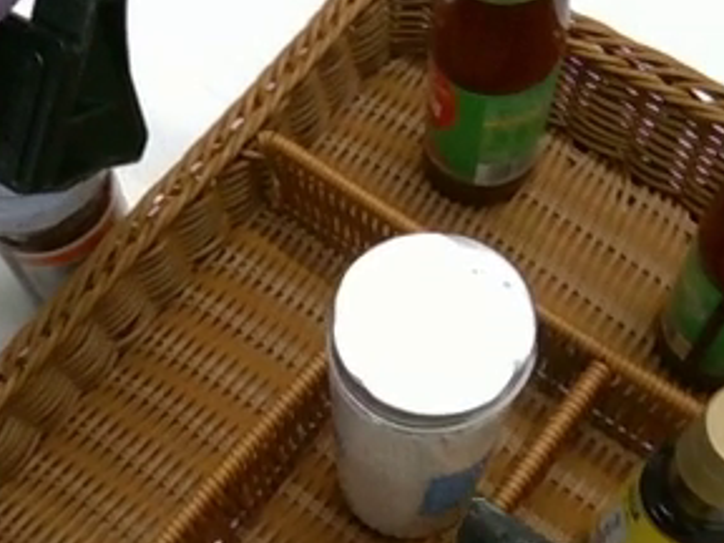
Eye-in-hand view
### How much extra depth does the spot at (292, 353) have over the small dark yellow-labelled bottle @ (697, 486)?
Just about 6.4 inches.

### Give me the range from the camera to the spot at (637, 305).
Looks like 17.8 inches.

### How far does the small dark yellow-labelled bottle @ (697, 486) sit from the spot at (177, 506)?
Just about 8.6 inches.

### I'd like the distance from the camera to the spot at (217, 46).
The camera is 20.8 inches from the spot at (217, 46).

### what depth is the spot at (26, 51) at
About 11.8 inches from the camera.

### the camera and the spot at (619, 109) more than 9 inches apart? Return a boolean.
true

